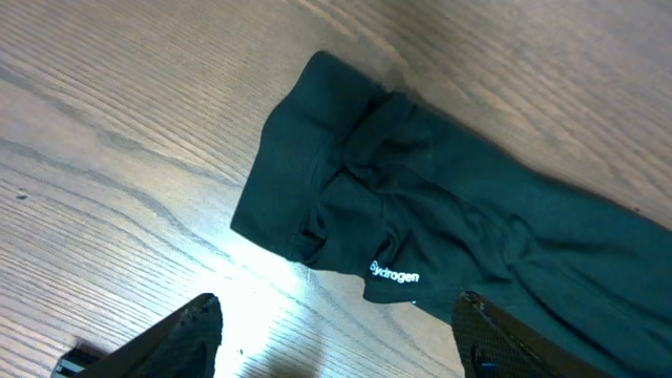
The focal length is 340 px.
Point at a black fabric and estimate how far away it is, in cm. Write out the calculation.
Position in the image: (383, 194)
Edge pixels: (434, 314), (514, 161)
Apparent size = sqrt((514 - 434)^2 + (314 - 161)^2) = 173 px
Real size ≈ 17.8 cm
Distance = focal length * real size / apparent size = 340 * 17.8 / 173 = 35.0 cm
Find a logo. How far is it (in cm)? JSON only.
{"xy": [402, 277], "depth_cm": 33.9}
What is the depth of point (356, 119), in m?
0.330
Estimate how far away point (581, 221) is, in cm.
35.7
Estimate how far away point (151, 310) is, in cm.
32.6
